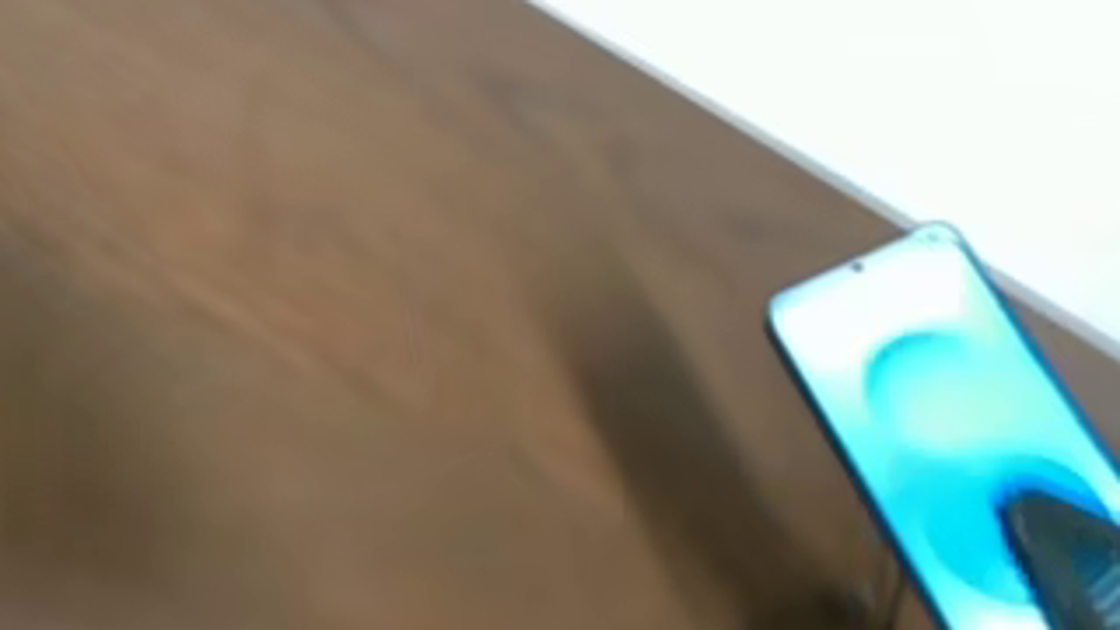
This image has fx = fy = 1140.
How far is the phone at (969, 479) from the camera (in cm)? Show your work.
Real size: about 7.5 cm
Opposite edges: (882, 532), (1080, 413)
Size in the image = sqrt((1080 - 882)^2 + (532 - 413)^2) = 231 px
Distance = focal length * real size / size in the image = 1140 * 7.5 / 231 = 37.0 cm
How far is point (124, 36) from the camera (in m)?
0.572
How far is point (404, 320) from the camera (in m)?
0.576
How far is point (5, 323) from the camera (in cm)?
46.8
